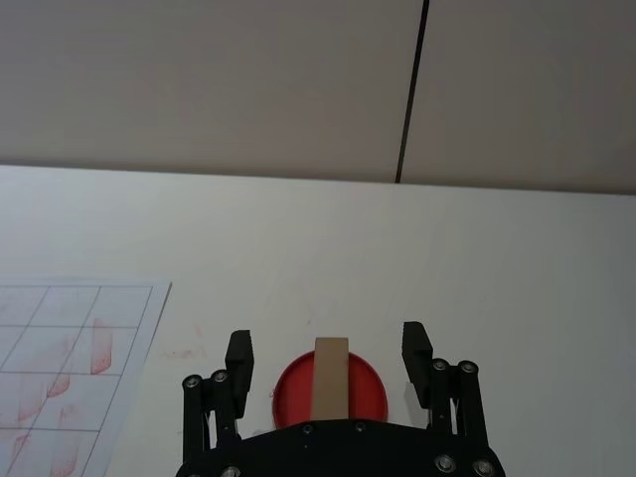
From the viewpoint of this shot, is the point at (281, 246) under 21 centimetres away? No.
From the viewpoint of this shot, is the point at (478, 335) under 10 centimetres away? No.
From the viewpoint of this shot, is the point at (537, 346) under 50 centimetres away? Yes.
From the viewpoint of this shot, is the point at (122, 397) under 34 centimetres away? Yes.
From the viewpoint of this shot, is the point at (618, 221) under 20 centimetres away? No.
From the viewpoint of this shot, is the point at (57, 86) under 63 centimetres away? Yes.
